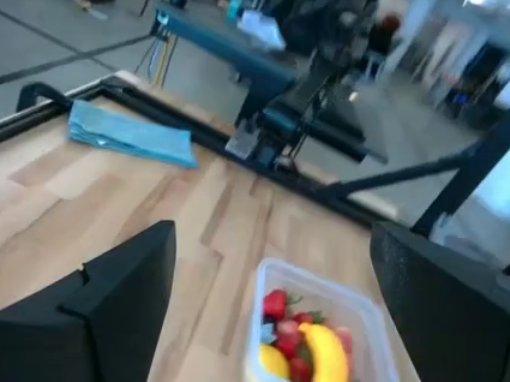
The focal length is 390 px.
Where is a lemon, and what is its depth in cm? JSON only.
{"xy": [275, 364], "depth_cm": 39.4}
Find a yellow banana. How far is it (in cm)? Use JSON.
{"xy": [330, 364], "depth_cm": 39.4}
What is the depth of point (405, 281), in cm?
8.8
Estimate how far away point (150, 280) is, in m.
0.08
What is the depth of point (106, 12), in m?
3.69
